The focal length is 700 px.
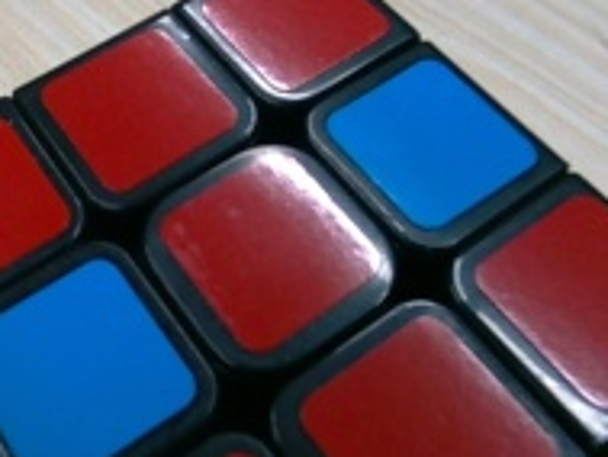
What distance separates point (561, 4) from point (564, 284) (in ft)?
0.501

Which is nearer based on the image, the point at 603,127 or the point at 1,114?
the point at 1,114

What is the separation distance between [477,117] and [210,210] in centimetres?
2.9

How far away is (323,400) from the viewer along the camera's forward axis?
6.0 centimetres

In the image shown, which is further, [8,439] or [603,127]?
[603,127]

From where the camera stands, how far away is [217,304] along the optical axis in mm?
62

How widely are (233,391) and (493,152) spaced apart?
3.4cm

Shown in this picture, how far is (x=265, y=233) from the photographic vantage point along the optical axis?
0.065m

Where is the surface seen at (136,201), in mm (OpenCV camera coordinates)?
(-16, -3, 65)

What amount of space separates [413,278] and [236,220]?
0.059 ft

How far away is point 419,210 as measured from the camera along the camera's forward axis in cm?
6.9

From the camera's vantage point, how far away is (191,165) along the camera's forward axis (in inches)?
2.65

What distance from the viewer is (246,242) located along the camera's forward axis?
0.065 m

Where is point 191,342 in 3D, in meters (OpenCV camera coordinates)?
(-0.010, 0.010, 0.060)

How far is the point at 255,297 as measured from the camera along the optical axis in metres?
0.063

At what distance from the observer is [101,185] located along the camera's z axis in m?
0.065

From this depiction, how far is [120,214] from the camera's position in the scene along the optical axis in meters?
0.065

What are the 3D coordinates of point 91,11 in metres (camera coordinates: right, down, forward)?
(-0.056, -0.058, 0.179)

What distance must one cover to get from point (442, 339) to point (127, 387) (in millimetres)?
27

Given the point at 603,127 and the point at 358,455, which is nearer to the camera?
the point at 358,455
